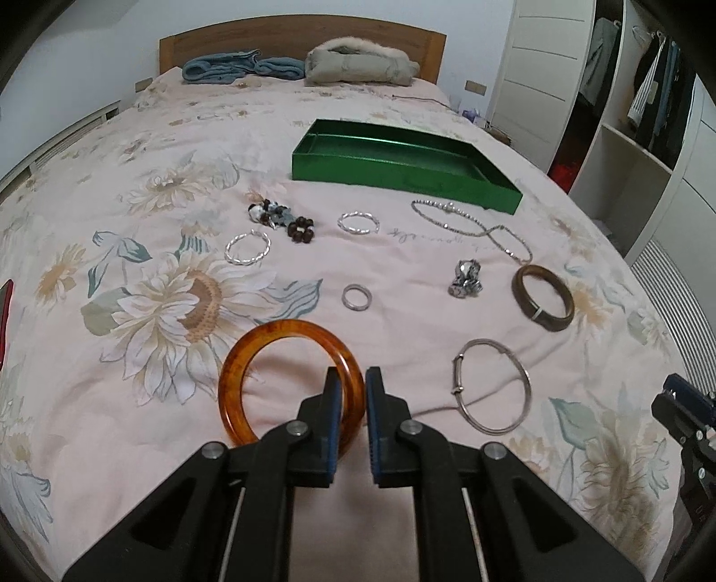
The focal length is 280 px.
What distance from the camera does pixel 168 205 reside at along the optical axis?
0.240 metres

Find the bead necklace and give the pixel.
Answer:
(470,226)

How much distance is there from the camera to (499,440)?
0.138 m

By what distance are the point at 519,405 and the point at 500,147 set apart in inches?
30.97

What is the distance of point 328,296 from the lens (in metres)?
0.190

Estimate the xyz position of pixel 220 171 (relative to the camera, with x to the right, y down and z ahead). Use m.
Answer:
(-0.173, -0.169, 0.298)

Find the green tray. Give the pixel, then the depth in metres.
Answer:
(402, 173), 0.293 metres

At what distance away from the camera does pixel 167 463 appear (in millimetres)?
104

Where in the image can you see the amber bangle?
(291, 385)

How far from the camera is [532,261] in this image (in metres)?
0.257

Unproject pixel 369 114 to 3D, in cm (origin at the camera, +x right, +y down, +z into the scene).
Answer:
(4.2, -50.0, 61.2)

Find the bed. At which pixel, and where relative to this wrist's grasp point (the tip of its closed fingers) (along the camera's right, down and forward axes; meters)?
[402,134], offset (0.091, -0.345, 0.310)

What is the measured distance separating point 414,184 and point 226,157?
26.8 centimetres

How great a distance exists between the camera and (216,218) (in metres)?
0.232

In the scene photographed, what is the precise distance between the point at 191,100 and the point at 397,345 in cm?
137.8

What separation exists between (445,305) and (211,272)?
17.8cm

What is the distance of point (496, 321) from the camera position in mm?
197

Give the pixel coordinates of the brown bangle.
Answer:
[543,298]

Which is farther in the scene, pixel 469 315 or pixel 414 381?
pixel 469 315

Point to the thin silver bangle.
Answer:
(492, 385)

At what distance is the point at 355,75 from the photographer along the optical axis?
3.149 feet

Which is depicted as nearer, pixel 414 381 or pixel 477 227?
pixel 414 381

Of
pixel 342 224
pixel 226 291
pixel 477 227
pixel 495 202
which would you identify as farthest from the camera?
pixel 495 202
